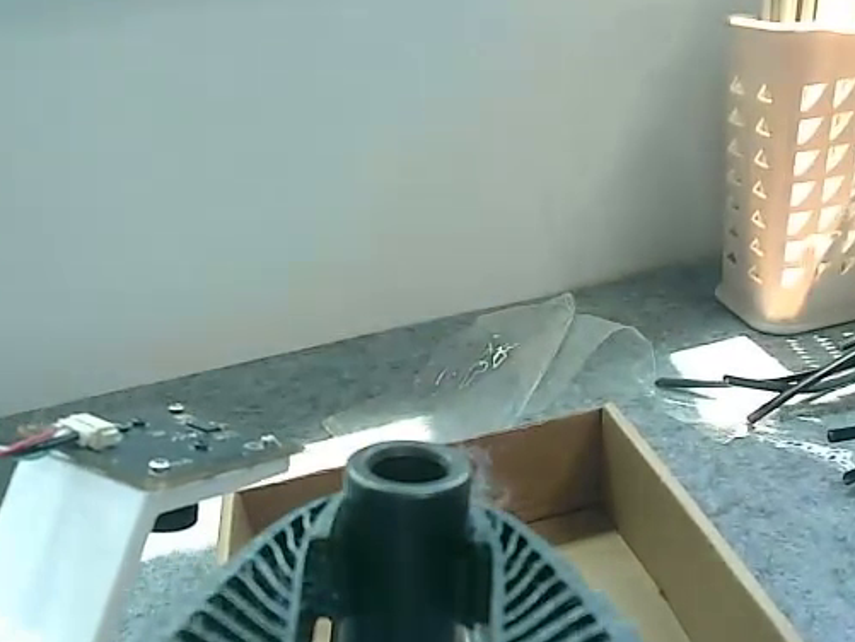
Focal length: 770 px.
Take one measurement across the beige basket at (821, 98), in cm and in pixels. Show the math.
Real size ~ 15.5 cm
Edge pixels: (836, 323), (851, 31)
Size in pixels = sqrt((851 - 836)**2 + (323 - 31)**2) = 292 px
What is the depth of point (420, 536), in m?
0.110
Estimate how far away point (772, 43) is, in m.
0.369
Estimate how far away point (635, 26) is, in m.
0.449
